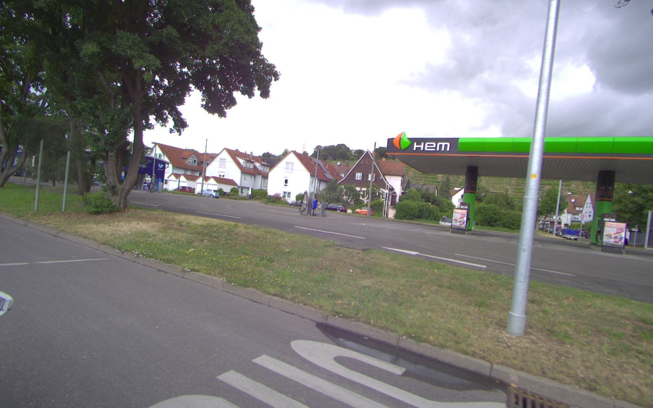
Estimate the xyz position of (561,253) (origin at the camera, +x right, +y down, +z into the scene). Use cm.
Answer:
(937, 158, 1348)

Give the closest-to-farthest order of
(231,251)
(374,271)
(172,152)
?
(374,271) < (231,251) < (172,152)

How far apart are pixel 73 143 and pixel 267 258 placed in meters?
8.88

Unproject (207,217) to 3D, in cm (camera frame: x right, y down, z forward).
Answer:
(-499, 17, 1392)

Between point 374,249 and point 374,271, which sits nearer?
point 374,271

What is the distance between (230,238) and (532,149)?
6984mm

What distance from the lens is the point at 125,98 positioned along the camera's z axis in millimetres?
11429

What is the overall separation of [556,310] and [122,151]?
42.8 ft

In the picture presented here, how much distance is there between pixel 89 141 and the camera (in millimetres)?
11034

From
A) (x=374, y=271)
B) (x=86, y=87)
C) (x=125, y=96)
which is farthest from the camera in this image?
(x=125, y=96)

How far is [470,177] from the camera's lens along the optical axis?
915 inches

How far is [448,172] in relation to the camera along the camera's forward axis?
91.2ft

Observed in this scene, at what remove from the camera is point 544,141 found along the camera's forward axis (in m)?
4.16

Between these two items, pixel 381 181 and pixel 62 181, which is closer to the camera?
pixel 62 181

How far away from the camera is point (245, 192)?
236 ft

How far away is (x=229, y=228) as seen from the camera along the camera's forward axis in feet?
32.2

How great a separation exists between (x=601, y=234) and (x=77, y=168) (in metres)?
25.0

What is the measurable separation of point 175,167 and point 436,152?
6858cm

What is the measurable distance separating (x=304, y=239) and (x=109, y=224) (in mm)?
5913

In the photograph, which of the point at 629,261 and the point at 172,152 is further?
the point at 172,152

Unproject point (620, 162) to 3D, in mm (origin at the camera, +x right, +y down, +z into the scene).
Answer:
(14852, -2468, 17028)

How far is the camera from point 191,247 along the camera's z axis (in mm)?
7801

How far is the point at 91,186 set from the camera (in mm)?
12706
